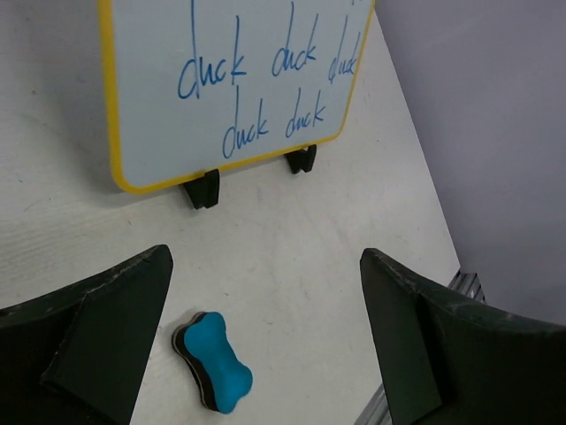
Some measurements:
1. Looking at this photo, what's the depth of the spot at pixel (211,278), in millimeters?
The depth is 293 mm.
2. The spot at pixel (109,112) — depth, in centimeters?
Around 20.0 cm.
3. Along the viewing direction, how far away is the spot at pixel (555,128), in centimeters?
It's about 61.5 cm away.
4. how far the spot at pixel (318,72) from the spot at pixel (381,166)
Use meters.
0.265 m
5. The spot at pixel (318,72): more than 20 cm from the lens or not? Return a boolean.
True
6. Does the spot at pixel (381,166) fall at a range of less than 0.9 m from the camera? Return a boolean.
True
